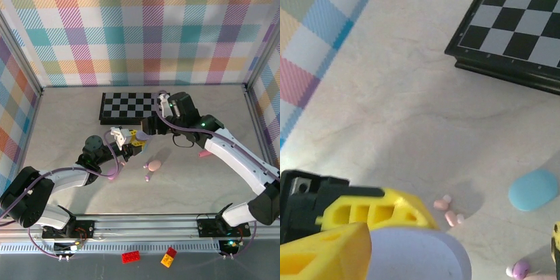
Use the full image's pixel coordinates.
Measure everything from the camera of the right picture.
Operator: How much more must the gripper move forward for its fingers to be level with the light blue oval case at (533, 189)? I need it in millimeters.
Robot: 186 millimeters
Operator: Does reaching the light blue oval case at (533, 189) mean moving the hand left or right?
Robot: right
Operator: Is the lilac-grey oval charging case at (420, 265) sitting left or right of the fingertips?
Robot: left
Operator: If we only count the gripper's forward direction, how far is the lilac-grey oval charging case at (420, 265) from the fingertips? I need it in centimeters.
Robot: 1.0 centimeters
